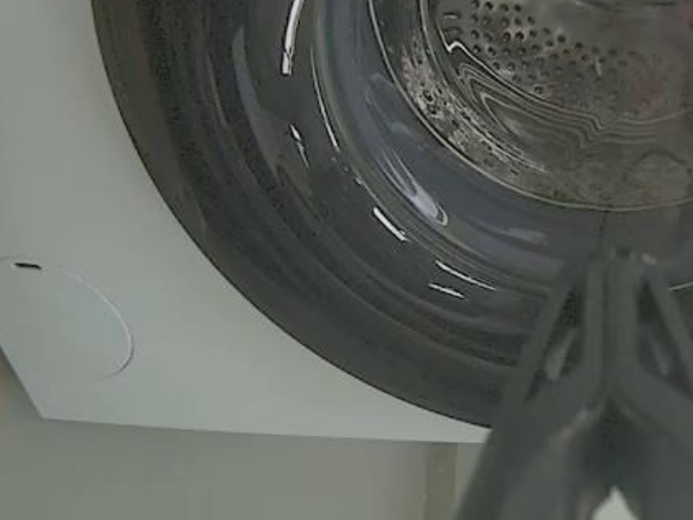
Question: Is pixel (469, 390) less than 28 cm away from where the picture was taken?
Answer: no

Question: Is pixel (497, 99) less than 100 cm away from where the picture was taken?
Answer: yes

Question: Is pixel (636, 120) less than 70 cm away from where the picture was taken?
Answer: yes

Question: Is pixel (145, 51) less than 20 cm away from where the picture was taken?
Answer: no

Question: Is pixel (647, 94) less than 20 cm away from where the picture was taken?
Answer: no

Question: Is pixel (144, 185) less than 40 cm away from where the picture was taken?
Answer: no

